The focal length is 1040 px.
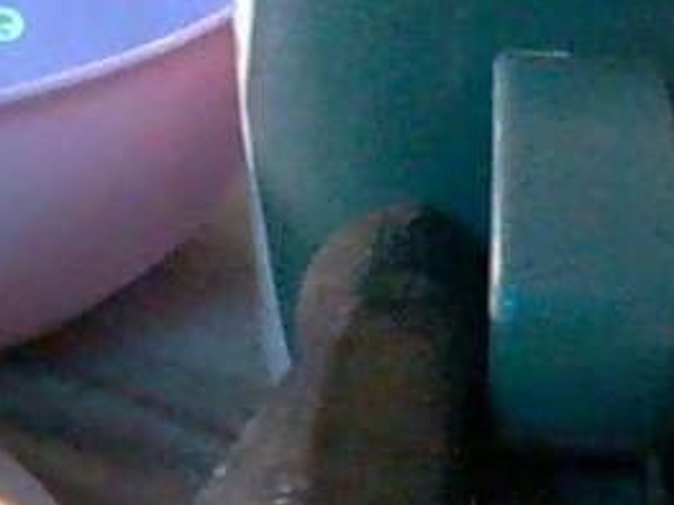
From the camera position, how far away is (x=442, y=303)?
7.4 centimetres

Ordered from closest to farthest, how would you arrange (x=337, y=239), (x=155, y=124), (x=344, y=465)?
(x=344, y=465), (x=337, y=239), (x=155, y=124)

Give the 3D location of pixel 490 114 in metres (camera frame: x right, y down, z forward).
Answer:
(0.014, -0.012, 0.092)

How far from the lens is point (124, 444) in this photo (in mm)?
189

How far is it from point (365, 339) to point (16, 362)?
0.508 feet

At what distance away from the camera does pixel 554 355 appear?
0.226 feet

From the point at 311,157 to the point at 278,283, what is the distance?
0.087 ft

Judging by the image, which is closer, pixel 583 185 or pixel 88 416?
pixel 583 185

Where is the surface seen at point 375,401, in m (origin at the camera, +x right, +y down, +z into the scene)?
(0.003, 0.009, 0.065)

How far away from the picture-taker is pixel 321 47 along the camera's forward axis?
101mm

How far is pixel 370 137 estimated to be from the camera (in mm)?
101

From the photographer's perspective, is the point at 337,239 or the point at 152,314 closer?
the point at 337,239

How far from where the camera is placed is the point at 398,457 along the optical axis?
0.06 m

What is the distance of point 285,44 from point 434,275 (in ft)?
0.13

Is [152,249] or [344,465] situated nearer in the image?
[344,465]

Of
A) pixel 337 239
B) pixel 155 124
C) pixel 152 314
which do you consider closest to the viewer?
pixel 337 239

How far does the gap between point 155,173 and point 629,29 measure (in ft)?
0.34

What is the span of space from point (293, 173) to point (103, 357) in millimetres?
105

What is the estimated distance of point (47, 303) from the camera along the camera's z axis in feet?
0.61

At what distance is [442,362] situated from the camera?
0.225ft

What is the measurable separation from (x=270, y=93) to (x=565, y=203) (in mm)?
49

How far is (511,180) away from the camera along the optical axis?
0.08 m

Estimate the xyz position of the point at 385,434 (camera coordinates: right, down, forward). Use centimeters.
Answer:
(0.3, 1.1, 6.3)
